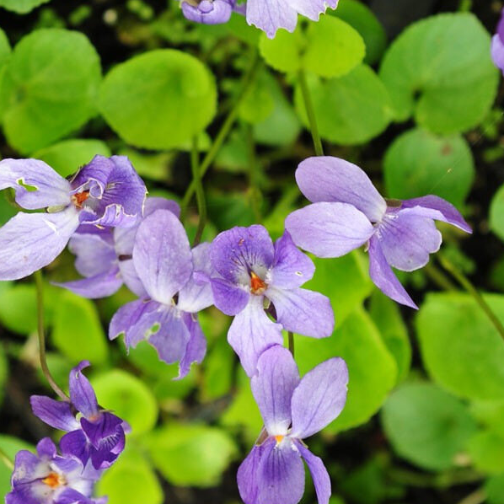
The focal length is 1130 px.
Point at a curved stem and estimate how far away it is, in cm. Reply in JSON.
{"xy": [222, 129], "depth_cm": 15.4}
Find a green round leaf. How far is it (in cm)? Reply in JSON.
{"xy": [481, 345], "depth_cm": 16.5}
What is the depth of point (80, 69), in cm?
15.7
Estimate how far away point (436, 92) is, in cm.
16.2
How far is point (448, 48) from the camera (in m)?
0.160
